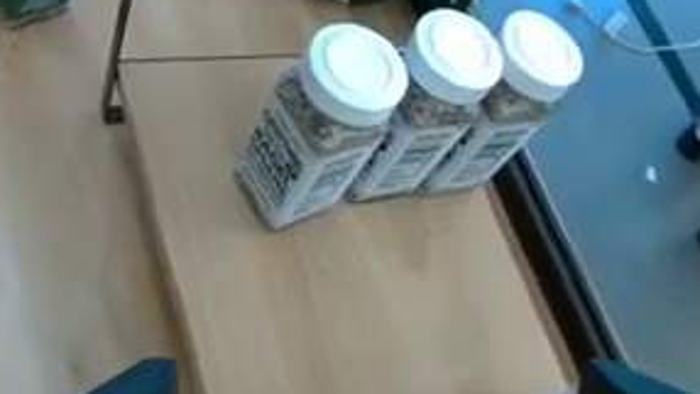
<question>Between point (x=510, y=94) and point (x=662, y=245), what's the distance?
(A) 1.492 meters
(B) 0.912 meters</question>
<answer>(A) 1.492 meters</answer>
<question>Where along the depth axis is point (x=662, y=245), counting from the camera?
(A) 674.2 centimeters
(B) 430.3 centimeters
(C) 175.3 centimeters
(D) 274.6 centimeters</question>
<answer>(C) 175.3 centimeters</answer>
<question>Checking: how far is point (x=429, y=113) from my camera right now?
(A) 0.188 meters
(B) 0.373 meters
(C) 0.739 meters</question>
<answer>(B) 0.373 meters</answer>
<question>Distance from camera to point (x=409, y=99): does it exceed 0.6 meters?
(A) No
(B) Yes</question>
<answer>(A) No</answer>
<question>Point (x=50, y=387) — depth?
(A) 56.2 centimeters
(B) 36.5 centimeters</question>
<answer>(B) 36.5 centimeters</answer>
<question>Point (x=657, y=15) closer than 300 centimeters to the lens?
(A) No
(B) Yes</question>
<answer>(B) Yes</answer>
